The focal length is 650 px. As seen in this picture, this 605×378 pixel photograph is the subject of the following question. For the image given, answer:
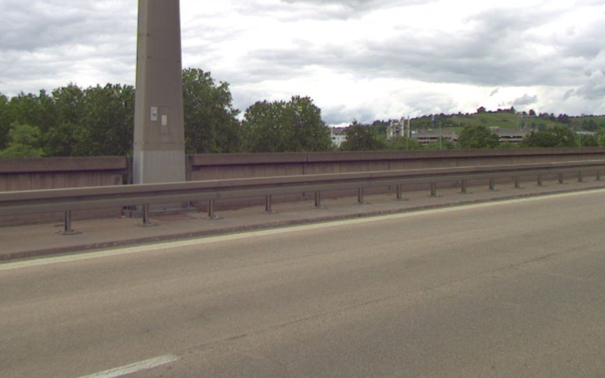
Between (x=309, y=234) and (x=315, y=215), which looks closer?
(x=309, y=234)

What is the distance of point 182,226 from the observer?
9.55 m

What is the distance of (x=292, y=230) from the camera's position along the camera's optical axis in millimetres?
10044

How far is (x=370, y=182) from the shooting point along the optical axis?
13352 millimetres

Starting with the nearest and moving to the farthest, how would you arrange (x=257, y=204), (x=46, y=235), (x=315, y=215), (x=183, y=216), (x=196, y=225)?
(x=46, y=235) < (x=196, y=225) < (x=183, y=216) < (x=315, y=215) < (x=257, y=204)

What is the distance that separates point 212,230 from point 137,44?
3.45m

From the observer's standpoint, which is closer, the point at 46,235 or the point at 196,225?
the point at 46,235

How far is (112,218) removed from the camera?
10.2m

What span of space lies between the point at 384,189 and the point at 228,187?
606 centimetres

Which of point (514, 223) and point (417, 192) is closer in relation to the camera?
point (514, 223)

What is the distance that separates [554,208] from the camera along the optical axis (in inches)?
543

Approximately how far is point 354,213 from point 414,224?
140 centimetres

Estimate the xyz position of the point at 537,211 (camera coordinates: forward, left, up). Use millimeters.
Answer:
(13247, -4352, -369)

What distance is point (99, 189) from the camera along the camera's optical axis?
8.84m

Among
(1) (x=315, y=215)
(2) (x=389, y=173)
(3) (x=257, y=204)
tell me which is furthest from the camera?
(2) (x=389, y=173)

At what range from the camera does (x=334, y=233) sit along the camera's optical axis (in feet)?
32.7

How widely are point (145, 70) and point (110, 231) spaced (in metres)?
3.02

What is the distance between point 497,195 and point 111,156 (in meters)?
9.42

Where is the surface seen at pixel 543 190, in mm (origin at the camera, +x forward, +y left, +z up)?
(17569, -5941, 18)

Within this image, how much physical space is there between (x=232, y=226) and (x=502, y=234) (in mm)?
3948

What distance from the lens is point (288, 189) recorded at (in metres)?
11.7

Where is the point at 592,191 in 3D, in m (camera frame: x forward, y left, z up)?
(17.92, -7.22, 0.00)

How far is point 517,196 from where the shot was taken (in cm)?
1618
